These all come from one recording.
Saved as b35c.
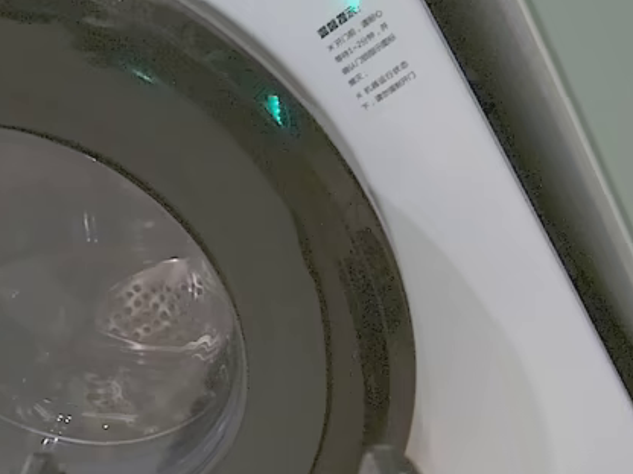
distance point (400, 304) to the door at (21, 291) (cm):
25
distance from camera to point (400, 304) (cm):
39
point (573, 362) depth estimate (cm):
47
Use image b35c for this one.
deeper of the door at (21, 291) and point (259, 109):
door at (21, 291)
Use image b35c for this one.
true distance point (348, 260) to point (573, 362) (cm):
17
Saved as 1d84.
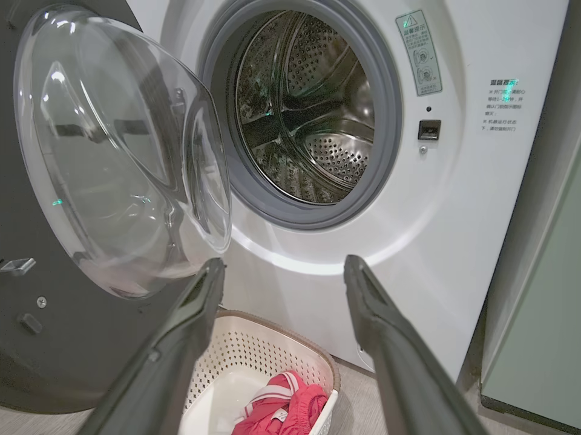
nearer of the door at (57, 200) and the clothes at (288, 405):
door
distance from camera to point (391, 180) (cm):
39
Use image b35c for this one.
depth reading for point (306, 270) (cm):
40
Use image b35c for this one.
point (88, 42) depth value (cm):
34
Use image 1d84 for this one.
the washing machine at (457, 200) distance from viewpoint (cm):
34
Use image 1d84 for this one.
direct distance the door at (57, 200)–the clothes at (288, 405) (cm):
46
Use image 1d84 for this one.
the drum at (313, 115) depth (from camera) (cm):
79
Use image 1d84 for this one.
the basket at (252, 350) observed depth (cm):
59
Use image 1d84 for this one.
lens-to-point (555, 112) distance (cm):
28
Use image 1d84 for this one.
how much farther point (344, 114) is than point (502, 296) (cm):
37
